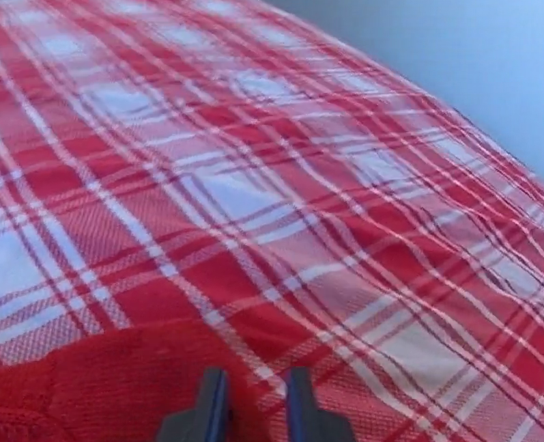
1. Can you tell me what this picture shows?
It shows a gripper's dark fingertips next to a red fuzzy fabric item lying on a red and white plaid cloth.
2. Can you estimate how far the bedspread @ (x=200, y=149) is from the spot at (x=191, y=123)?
4.5 cm.
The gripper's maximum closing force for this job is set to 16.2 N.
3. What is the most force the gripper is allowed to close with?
The maximum closing force is 16.2 N.
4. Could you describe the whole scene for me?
A red and white plaid cloth fills most of the view, with a plain bluish-grey area in the upper right corner. At the lower left is a red item with a soft, knitted look. Two dark gripper tips poke in from the bottom edge.
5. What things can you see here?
I can see a checked cloth, a red knitted-looking item, two dark gripper tips and a plain bluish-grey area.
